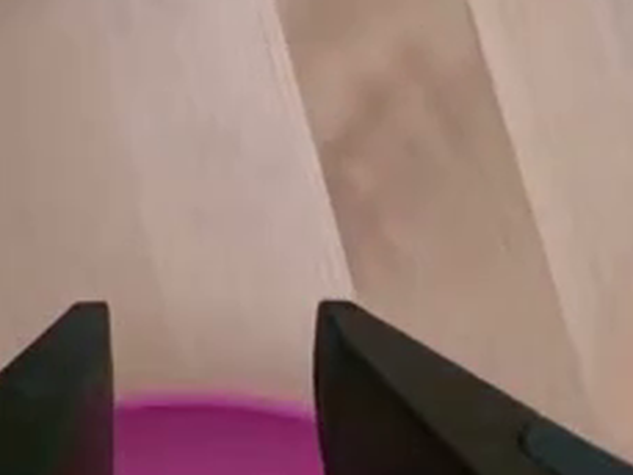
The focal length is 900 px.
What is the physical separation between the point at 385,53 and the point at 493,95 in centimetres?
2.9

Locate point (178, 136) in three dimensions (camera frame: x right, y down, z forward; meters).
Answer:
(-0.034, -0.025, 0.223)

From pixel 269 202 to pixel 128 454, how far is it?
0.225 feet

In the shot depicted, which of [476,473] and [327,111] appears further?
[327,111]

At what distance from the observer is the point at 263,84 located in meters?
0.229

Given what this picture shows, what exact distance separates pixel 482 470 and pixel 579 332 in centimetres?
17.2

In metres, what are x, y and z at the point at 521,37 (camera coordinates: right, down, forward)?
(0.050, -0.051, 0.243)

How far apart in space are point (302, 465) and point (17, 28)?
0.126 metres

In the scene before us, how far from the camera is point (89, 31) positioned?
0.726 ft

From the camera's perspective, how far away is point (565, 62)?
245 millimetres

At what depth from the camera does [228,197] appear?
22.3 centimetres

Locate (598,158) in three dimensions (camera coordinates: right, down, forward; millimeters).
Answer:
(67, -20, 243)

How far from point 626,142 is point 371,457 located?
0.175 meters

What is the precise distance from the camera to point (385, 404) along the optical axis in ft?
0.283

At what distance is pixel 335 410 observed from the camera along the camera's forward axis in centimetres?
10.1

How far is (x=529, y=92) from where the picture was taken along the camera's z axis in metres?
0.242

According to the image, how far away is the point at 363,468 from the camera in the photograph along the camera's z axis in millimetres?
93

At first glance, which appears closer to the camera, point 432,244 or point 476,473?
point 476,473

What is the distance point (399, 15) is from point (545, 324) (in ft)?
0.275

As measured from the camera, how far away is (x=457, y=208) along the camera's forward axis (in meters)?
0.234
